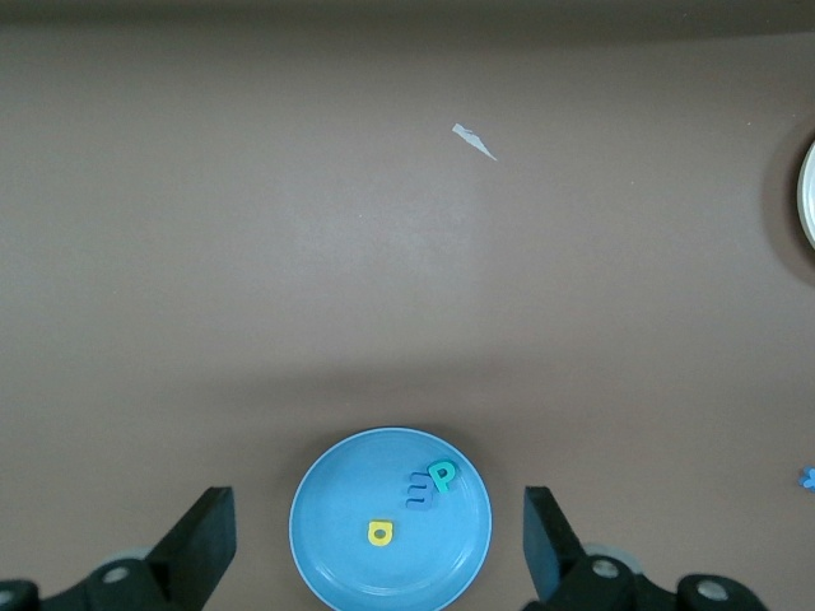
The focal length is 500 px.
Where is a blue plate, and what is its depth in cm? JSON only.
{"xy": [391, 516], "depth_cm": 49.9}
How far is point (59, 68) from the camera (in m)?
0.465
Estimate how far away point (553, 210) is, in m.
0.504
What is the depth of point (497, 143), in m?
0.497
